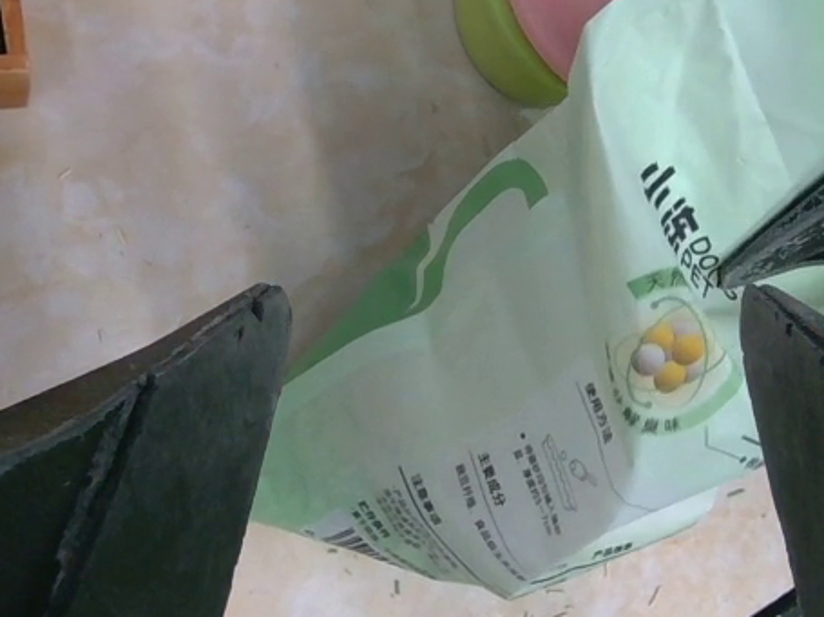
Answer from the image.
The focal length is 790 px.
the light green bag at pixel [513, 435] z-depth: 24.2cm
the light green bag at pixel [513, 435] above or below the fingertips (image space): below
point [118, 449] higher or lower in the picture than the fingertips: lower
